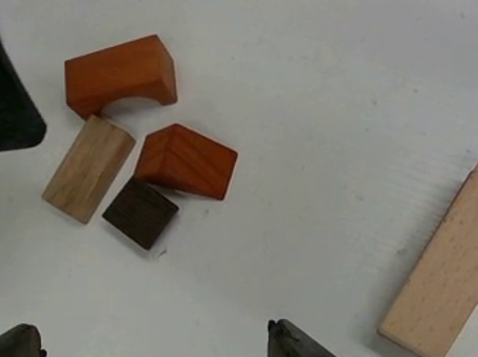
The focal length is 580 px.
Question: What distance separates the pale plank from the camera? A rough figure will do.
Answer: The distance between the lens and the pale plank is 25cm.

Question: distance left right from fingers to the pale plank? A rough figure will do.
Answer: Centering the tool tip on the pale plank calls for a sideways translation of 13cm to the right.

